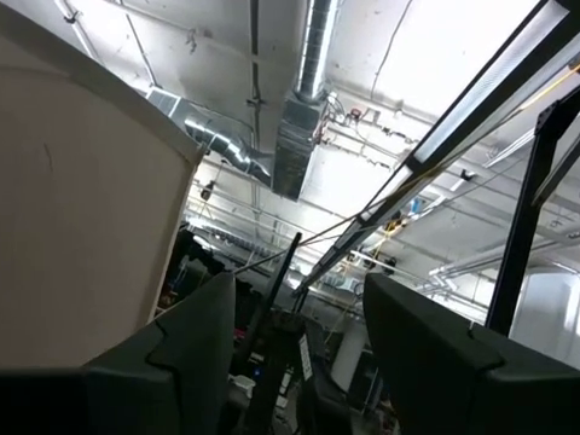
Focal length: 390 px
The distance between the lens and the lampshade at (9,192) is 180 millimeters.
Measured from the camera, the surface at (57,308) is 200 millimeters away.
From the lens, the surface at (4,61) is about 177 millimeters away.
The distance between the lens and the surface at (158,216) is 250 millimeters.
